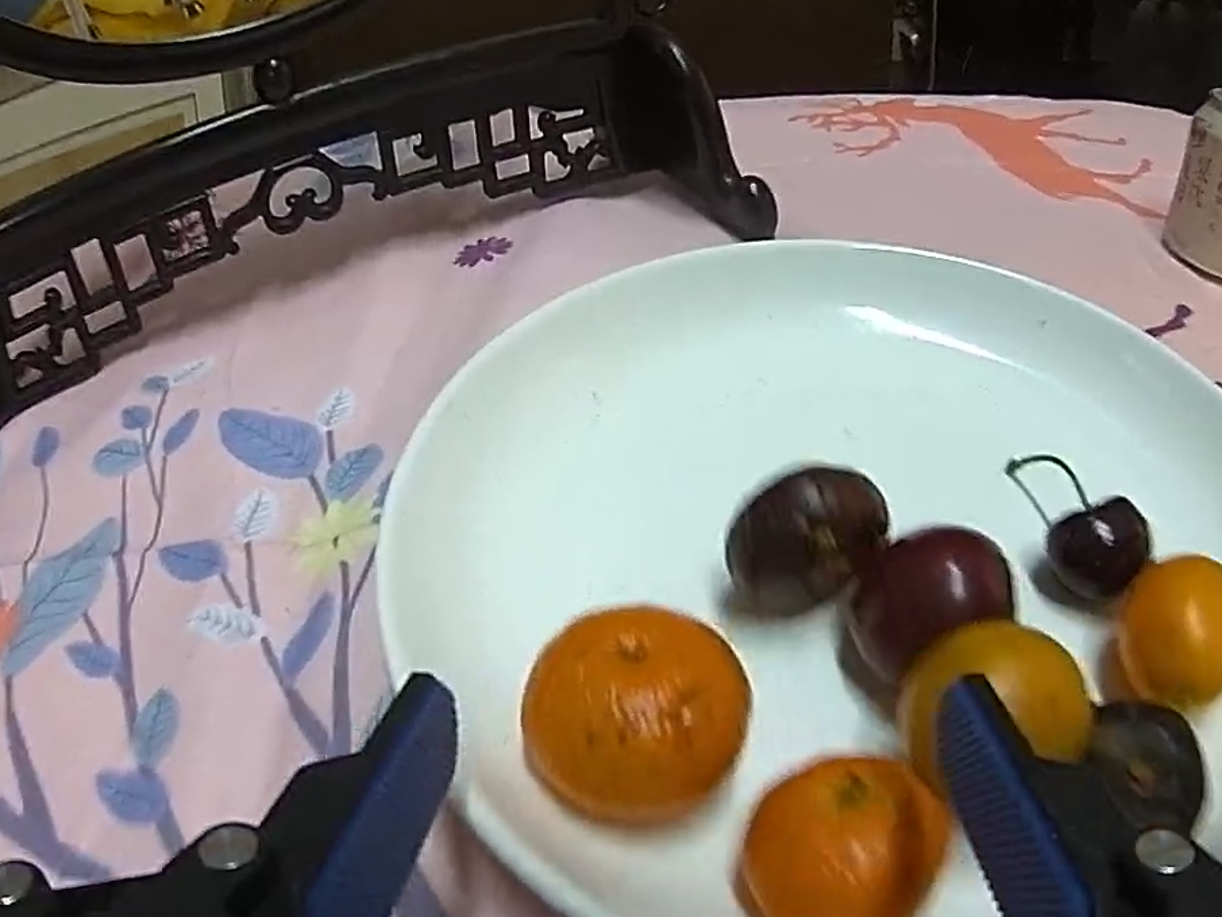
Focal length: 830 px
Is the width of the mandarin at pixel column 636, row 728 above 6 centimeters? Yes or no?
no

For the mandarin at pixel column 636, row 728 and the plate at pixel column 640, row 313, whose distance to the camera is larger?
the plate

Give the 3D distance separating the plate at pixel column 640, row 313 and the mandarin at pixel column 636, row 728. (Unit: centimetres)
15.9 centimeters

